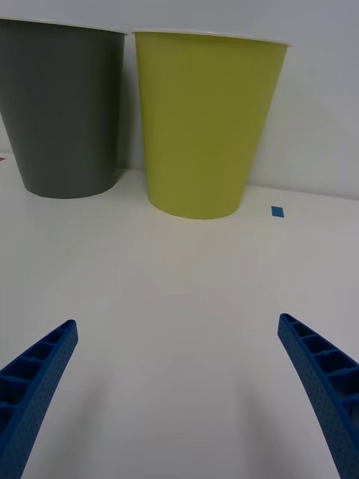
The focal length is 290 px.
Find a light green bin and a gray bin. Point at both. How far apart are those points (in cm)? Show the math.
Light green bin: at (203, 123), depth ≈ 35.6 cm
Gray bin: at (63, 113), depth ≈ 38.9 cm
Gap across the image ≈ 18.6 cm
Depth gap = 38.9 - 35.6 = 3.3 cm
Total distance = √(gap across the image² + depth gap²) = √(18.6² + 3.3²) = 18.9 cm
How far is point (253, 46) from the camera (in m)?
0.308
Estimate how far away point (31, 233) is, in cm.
37.6
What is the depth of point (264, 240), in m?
0.404
